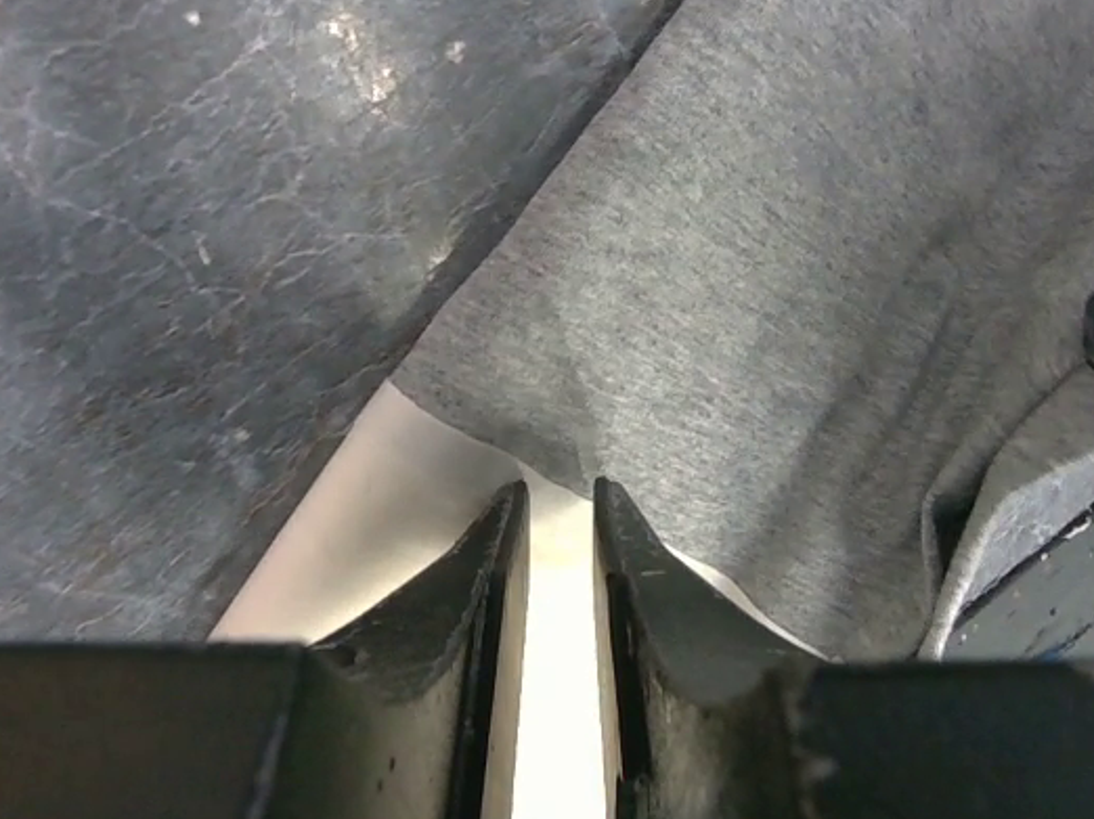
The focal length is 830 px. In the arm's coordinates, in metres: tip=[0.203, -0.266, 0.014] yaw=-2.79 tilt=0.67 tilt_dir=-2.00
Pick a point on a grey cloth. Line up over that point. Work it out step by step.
Grey cloth: pixel (786, 298)
Going straight down, the gripper lands at: (542, 489)
Error right in the picture ≈ 0.054 m
Error up in the picture ≈ 0.029 m
Picture right, in the arm's axes = (cos(yaw), sin(yaw)) = (cos(-2.79), sin(-2.79)) = (-0.939, -0.344)
Picture up, in the arm's axes = (-sin(yaw), cos(yaw)) = (0.344, -0.939)
Move = error right × picture right + error up × picture up = 0.054 × (-0.939, -0.344) + 0.029 × (0.344, -0.939) = (-0.041, -0.046) m
Goal = tip + move = (0.203, -0.266) + (-0.041, -0.046) = (0.162, -0.312) m
Length of the move = √((-0.041)² + (-0.046)²) = 0.062 m
Lined up already (within 0.02 m)? 0.062 ≥ 0.02, so no
